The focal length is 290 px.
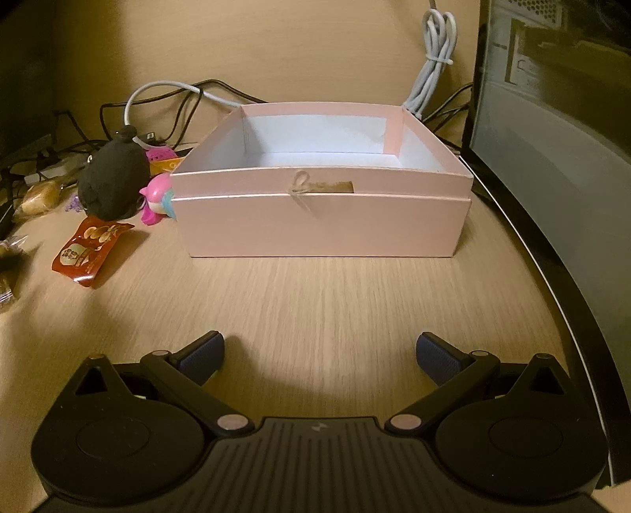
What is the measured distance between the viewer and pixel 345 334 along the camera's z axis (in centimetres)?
16.8

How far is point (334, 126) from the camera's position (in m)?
0.324

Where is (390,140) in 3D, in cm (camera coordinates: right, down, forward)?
(8.6, -15.1, 33.0)

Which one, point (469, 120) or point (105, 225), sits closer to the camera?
point (105, 225)

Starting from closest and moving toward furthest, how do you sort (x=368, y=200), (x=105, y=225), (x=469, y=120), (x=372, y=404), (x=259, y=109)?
(x=372, y=404), (x=368, y=200), (x=105, y=225), (x=469, y=120), (x=259, y=109)

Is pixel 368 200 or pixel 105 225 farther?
pixel 105 225

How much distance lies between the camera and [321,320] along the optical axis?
176 mm

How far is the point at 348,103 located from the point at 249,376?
30.2 centimetres

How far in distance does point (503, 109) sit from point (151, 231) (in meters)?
0.345

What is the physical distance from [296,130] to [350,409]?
0.306m

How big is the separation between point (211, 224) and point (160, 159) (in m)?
0.203

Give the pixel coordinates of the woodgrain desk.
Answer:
(315,300)

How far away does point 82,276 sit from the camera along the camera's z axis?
185mm

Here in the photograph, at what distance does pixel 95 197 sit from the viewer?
0.233 meters

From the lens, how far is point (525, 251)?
0.740 feet

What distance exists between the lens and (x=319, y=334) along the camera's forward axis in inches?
6.63

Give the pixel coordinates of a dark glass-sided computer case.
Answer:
(552, 130)

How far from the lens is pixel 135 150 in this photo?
9.82 inches

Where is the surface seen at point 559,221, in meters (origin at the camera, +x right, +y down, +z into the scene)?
(0.149, -0.027, 0.138)

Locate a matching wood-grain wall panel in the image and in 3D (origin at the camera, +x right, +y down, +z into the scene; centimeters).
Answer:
[295,51], at (-3.2, -28.0, 31.3)

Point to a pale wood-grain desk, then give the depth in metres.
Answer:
(335, 300), 0.187 metres
